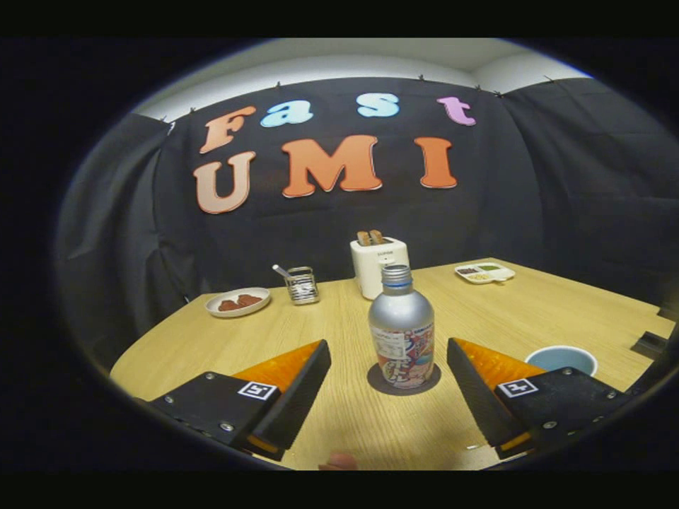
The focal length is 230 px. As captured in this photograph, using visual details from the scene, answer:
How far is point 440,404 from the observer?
158 mm

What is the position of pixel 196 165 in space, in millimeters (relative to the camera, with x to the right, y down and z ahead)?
(-597, -411, 738)

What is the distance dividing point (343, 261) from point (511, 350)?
24.05 inches

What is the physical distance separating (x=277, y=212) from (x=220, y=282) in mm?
388

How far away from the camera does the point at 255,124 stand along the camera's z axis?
0.698 metres

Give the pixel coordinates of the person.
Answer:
[339,462]

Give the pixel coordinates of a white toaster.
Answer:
(378, 264)

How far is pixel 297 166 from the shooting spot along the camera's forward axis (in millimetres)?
721

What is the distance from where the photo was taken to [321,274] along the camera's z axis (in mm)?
784

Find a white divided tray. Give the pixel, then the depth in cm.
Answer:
[485,271], 52.9 cm

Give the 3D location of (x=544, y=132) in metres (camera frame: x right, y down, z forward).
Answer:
(0.771, -0.591, 0.507)

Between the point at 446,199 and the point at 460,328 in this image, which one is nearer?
the point at 460,328

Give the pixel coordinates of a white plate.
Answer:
(237, 302)

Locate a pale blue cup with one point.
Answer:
[561,358]

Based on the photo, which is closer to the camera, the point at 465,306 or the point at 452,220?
the point at 465,306

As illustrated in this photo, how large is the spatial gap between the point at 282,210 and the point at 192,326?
49.9 centimetres

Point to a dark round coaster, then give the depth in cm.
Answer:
(405, 390), 19.5 cm

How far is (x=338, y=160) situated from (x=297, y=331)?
0.603 m

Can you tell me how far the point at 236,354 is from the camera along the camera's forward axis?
34.0 cm

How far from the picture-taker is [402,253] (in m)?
0.493

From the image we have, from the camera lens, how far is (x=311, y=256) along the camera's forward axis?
0.774 meters

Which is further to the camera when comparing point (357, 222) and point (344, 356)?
point (357, 222)

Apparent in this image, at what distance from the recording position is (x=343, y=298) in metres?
0.555
